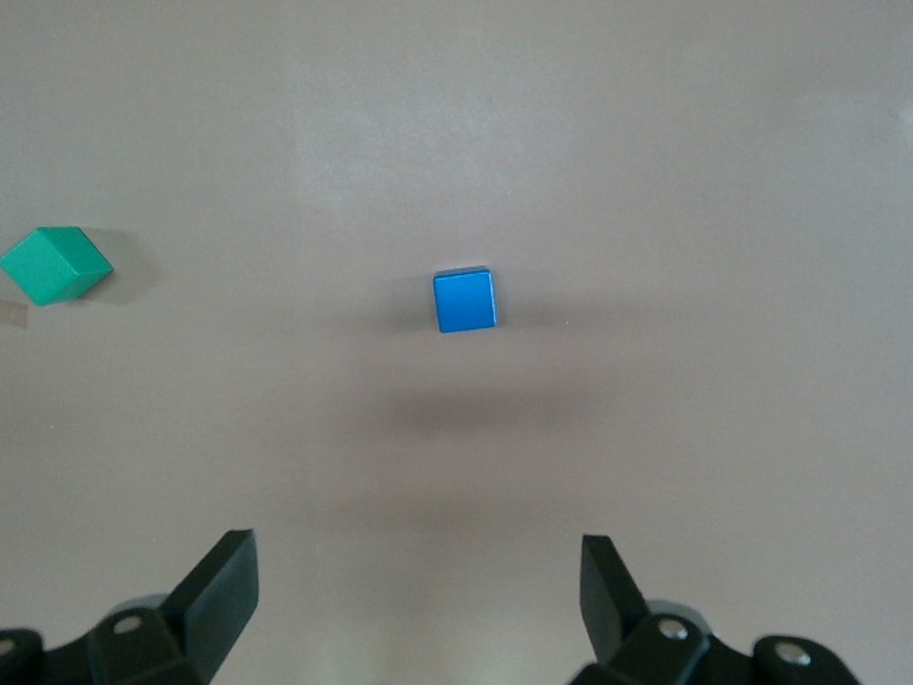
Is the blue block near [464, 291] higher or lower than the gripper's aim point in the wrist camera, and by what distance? Up by 2.7 inches.
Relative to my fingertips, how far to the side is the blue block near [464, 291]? Right by 0.7 inches.
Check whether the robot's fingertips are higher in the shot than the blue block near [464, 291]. No.
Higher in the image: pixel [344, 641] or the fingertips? The fingertips.
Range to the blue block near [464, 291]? 18.7 inches.
